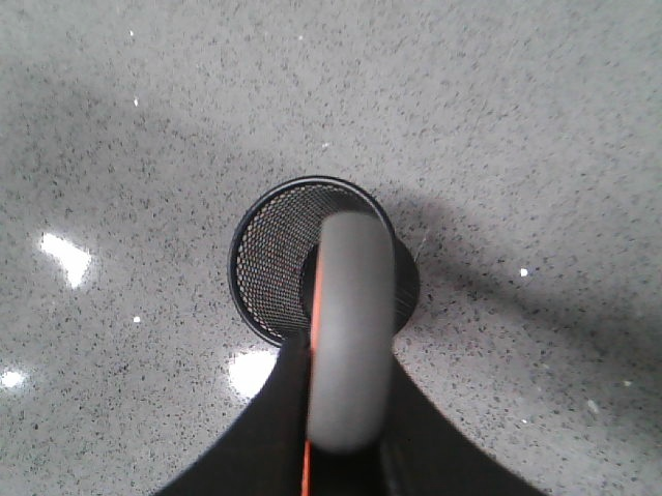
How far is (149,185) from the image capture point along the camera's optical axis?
41.0cm

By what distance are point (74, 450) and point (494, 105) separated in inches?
15.26

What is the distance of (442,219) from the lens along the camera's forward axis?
335 millimetres

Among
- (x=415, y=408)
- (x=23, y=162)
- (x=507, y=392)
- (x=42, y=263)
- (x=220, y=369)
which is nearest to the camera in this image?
(x=415, y=408)

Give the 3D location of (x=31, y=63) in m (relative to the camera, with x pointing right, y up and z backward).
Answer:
(-0.281, 0.173, -0.479)

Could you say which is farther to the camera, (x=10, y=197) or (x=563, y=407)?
(x=10, y=197)

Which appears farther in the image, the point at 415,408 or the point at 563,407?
the point at 563,407

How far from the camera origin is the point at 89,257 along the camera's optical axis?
412 mm

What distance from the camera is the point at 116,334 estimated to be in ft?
1.277

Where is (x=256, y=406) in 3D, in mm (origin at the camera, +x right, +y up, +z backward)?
(-12, -26, -85)

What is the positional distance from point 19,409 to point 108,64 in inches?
11.61

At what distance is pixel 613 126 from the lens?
31.7cm

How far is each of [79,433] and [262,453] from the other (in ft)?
1.218

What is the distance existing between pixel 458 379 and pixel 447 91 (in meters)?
0.194

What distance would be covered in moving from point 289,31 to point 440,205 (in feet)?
0.626

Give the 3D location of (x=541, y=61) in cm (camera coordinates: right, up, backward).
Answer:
(14.1, 12.5, -33.9)

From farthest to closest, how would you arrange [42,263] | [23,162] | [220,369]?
[23,162]
[42,263]
[220,369]

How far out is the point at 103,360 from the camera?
388 mm

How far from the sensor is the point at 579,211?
1.023 ft

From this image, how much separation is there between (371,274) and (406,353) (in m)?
0.260

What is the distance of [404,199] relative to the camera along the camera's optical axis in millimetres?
346

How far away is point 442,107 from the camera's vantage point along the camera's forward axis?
352 millimetres

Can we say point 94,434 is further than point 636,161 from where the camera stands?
Yes
